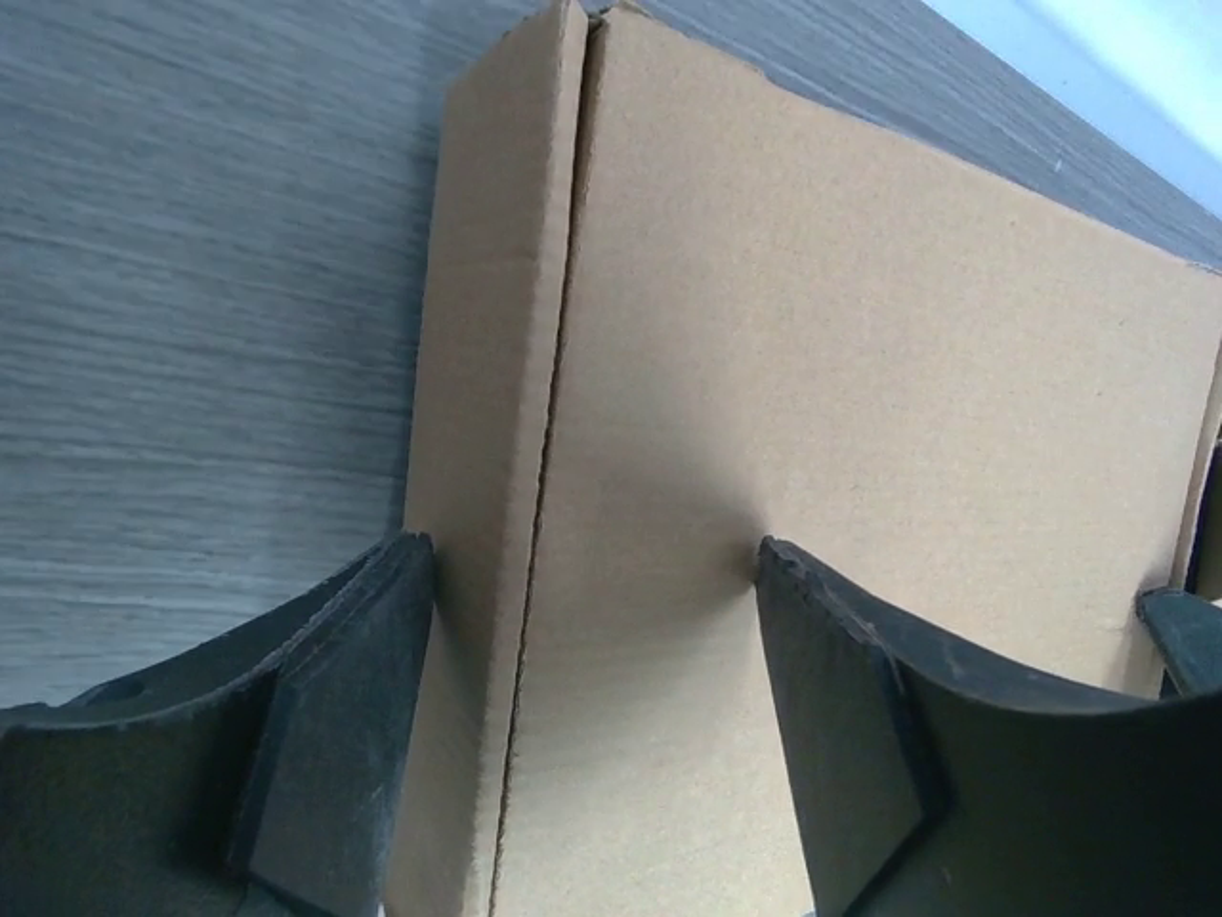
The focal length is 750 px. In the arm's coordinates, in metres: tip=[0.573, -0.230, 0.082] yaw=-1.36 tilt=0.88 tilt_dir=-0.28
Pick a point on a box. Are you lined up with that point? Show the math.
Box: pixel (732, 314)
Spot straight below the gripper: (595, 554)
Error right in the picture ~ 0.022 m
Error up in the picture ~ 0.047 m
Picture right, in the arm's axes = (cos(yaw), sin(yaw)) = (cos(-1.36), sin(-1.36)) = (0.209, -0.978)
Picture up, in the arm's axes = (-sin(yaw), cos(yaw)) = (0.978, 0.209)
Move = error right * picture right + error up * picture up = 0.022 * (0.209, -0.978) + 0.047 * (0.978, 0.209) = (0.051, -0.012) m
Target = tip + move = (0.573, -0.230) + (0.051, -0.012) = (0.624, -0.242) m
Distance to move = sqrt(0.051**2 + (-0.012)**2) = 0.052 m
Lined up (within 0.02 m)? 0.052 >= 0.02, so no
